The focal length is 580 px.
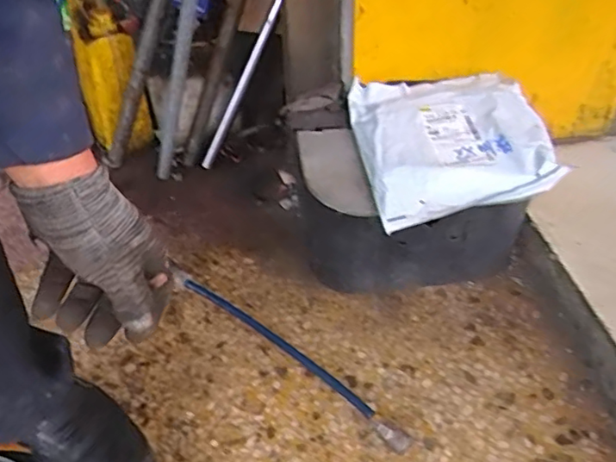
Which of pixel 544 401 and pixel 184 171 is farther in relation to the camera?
pixel 184 171

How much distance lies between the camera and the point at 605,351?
80.1cm

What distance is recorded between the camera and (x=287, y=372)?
835 millimetres

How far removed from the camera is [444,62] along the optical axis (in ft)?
3.43

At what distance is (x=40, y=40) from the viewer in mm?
314

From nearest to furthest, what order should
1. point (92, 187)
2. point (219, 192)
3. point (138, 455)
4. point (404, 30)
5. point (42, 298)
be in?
1. point (92, 187)
2. point (42, 298)
3. point (138, 455)
4. point (404, 30)
5. point (219, 192)

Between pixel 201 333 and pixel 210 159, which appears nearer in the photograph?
pixel 201 333

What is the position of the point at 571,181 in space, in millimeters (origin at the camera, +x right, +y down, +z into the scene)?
(485, -91, 1096)

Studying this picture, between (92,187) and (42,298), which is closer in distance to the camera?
(92,187)

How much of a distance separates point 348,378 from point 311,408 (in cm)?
7.2

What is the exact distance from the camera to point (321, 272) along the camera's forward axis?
968 mm

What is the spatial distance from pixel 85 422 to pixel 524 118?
28.88 inches

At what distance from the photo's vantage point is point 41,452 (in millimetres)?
618

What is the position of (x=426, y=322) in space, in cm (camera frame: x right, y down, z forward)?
(18.2, 14.1, 90.4)

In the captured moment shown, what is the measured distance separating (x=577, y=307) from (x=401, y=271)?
0.25 metres

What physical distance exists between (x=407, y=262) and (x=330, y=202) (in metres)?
0.16

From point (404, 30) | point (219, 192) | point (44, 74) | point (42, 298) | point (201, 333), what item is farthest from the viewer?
point (219, 192)

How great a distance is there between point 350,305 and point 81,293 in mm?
556

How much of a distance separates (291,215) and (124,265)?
736 millimetres

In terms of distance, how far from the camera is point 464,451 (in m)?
0.74

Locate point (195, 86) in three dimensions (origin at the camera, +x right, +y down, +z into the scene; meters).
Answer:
(-0.226, -0.289, 1.158)

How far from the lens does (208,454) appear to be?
2.437 ft

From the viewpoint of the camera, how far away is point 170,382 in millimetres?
824
